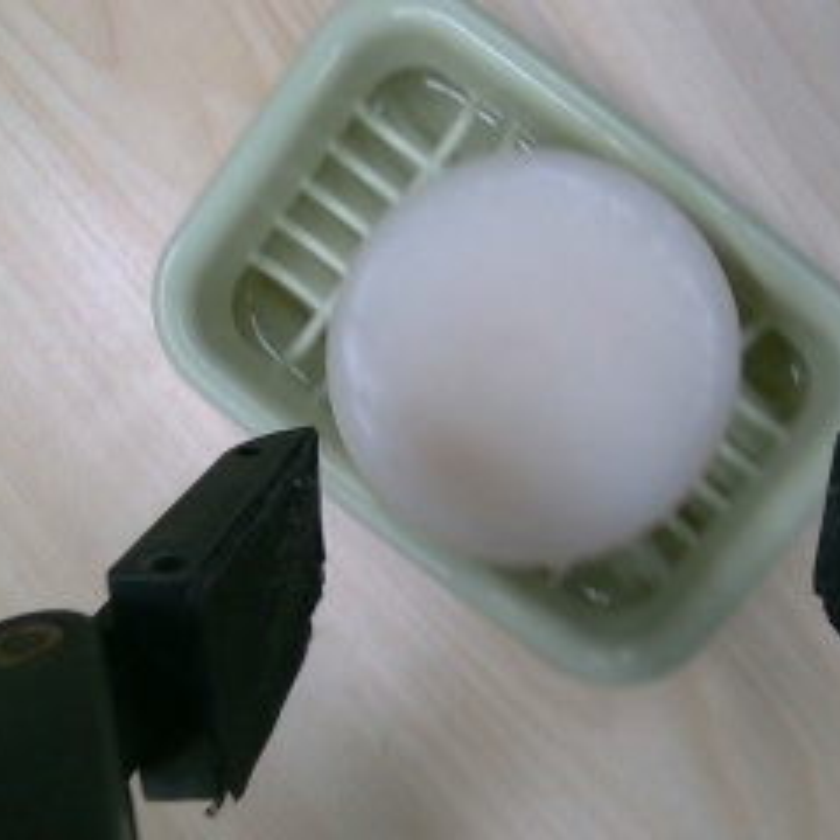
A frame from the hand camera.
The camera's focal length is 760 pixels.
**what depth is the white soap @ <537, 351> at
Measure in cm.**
11.1 centimetres

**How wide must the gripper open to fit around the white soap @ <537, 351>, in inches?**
2.4 inches

